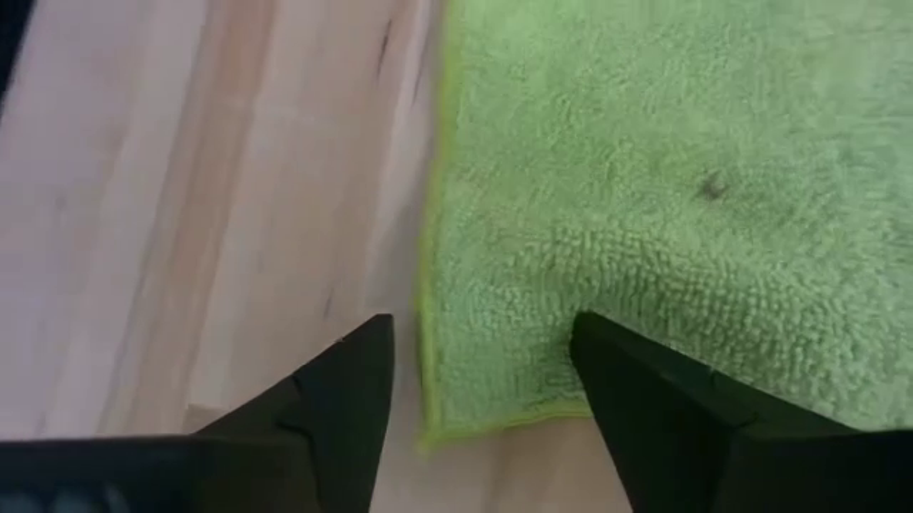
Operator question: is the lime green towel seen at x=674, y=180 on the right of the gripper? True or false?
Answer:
true
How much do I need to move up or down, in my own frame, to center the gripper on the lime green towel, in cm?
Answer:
3.7 cm up
